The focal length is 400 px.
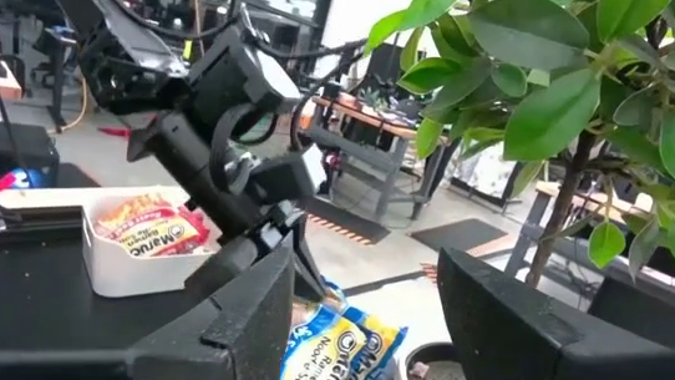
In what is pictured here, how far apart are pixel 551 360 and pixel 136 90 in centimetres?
34.1

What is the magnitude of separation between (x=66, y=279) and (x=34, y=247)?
0.091 meters

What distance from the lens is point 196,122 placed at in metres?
0.334

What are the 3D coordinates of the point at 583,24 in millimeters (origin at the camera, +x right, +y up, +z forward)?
(95, 64, 156)

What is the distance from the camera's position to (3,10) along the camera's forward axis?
11.726ft

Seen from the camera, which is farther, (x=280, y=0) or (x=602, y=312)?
(x=280, y=0)

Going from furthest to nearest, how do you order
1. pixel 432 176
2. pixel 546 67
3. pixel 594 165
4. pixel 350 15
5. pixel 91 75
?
pixel 350 15 → pixel 432 176 → pixel 91 75 → pixel 594 165 → pixel 546 67

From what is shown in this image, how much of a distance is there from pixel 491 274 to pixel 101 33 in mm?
357

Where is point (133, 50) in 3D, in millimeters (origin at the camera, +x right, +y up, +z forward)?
(-164, 112, 327)

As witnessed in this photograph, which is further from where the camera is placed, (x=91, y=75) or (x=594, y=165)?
(x=91, y=75)

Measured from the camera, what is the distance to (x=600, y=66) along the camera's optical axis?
0.162m

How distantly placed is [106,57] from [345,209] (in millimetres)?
3182

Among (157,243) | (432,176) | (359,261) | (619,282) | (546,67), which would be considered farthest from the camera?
(432,176)

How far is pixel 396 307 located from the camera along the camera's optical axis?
2.229 metres

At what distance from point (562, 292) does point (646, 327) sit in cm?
75.8

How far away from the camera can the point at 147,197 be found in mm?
543

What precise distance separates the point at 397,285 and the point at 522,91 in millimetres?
2403

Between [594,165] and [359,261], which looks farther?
[359,261]

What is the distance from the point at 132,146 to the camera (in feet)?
1.155

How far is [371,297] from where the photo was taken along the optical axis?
226.0cm

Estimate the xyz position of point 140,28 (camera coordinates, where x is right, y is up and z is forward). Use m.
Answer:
(-0.175, 0.144, 0.361)

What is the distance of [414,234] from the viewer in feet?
11.084

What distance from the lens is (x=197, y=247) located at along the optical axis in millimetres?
516
